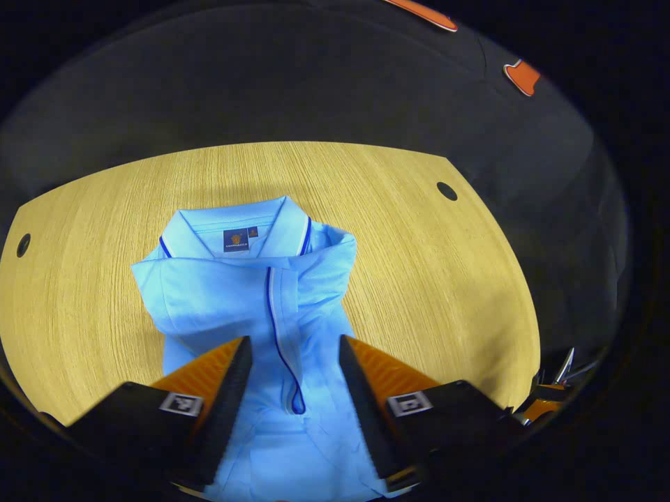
The distance between the lens and point (447,146) is 460 millimeters.
From the viewpoint of this photo, the wooden table at (442,279) is 295 millimeters away.
The 3D distance between point (404,189) and the wooden table at (442,279) comes to 184 millimeters.
The distance between the lens and point (108,199) is 202 millimeters.
